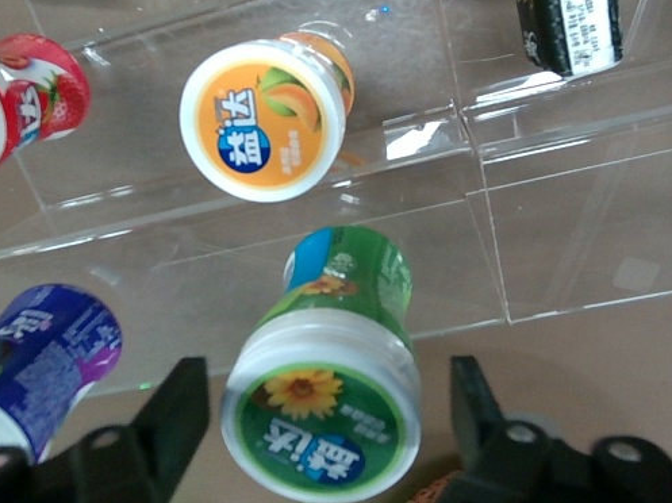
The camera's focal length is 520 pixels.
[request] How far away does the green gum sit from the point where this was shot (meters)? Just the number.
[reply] 0.133
